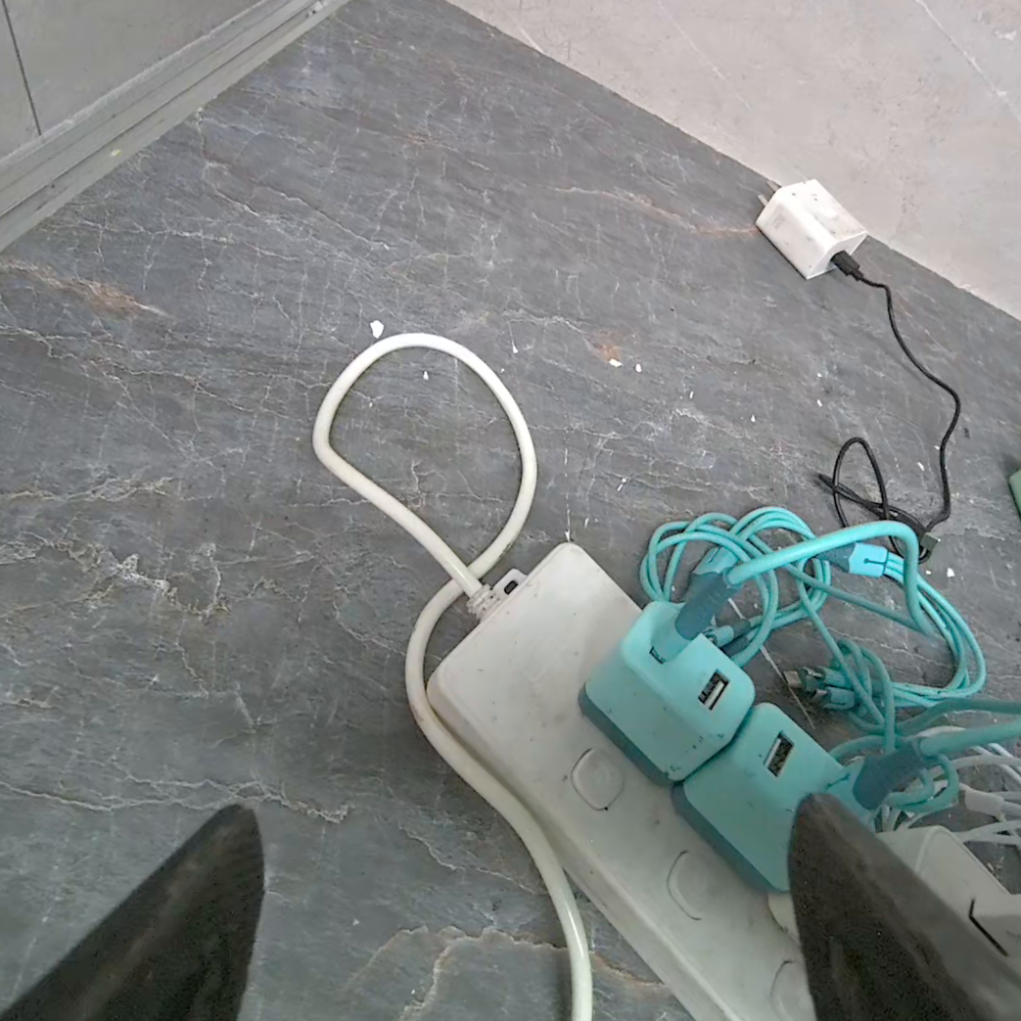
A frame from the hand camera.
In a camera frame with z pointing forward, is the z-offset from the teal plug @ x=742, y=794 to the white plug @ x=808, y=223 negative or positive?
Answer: Positive.
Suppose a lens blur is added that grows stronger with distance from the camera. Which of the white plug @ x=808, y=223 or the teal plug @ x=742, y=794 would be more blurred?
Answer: The white plug.
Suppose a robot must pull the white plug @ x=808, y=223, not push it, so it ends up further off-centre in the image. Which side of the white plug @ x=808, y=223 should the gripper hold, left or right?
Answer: Right.
